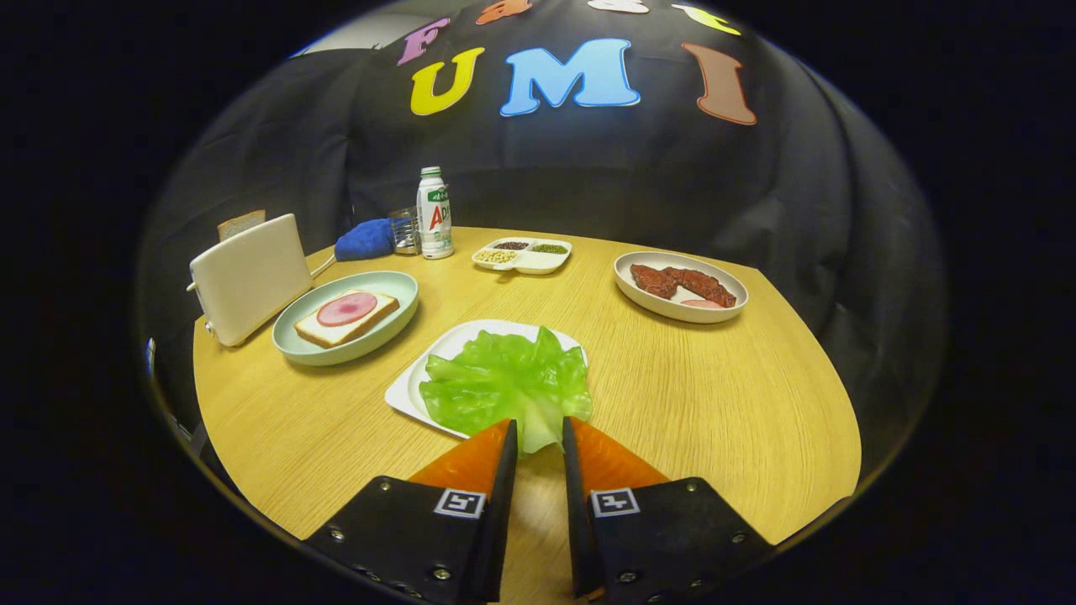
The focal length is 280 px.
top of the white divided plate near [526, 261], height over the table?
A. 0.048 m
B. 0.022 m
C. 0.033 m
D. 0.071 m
B.

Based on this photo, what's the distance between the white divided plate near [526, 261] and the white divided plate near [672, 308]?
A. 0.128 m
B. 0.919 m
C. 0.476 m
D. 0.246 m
D.

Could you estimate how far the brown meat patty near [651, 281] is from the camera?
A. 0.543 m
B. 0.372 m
B.

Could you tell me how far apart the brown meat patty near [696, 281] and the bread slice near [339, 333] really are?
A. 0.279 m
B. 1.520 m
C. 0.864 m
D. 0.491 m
D.

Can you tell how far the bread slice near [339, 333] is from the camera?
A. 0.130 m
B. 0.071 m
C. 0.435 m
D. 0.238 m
D.

